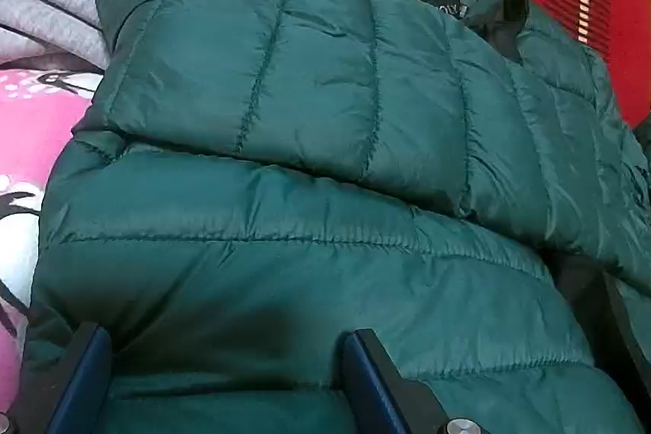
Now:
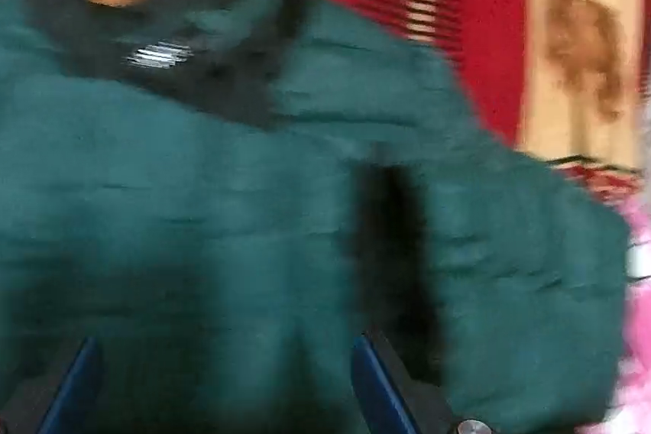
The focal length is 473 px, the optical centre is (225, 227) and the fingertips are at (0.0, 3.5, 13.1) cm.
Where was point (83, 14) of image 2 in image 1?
out of view
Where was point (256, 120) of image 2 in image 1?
[515, 61]
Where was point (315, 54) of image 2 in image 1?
[531, 35]
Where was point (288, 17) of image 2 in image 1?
[509, 6]
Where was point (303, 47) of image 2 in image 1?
[524, 29]
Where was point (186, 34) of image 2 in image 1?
[452, 1]
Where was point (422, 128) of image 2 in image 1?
[594, 104]
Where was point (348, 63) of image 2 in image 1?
[550, 47]
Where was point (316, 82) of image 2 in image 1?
[535, 54]
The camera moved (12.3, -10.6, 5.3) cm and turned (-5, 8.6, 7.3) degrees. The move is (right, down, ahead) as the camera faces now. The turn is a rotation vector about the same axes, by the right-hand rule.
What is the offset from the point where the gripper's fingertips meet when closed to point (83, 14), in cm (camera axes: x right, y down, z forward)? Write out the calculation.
Same point in image 1: out of view, so can't triangulate
Depth ~ 22.5 cm
Right of the camera ~ -7.5 cm
Down from the camera ~ -11.3 cm
From the fingertips = (right, down, depth) - fingertips = (-7.5, -11.3, 22.5) - (0.0, 3.5, 13.1) = (-7.5, -14.8, 9.4) cm
Between the fingers? no
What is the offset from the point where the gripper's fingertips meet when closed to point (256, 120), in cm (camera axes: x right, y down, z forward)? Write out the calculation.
Same point in image 1: (515, 61)
Lens distortion: too large to triangulate
Depth ~ 23.2 cm
Right of the camera = (x - centre x) * depth / focal length = (256 - 225) * 23.2 / 473 = 1.5 cm
Down from the camera = (y - centre y) * depth / focal length = (120 - 227) * 23.2 / 473 = -5.2 cm
From the fingertips = (right, down, depth) - fingertips = (1.5, -5.2, 23.2) - (0.0, 3.5, 13.1) = (1.5, -8.7, 10.1) cm
Between the fingers? no
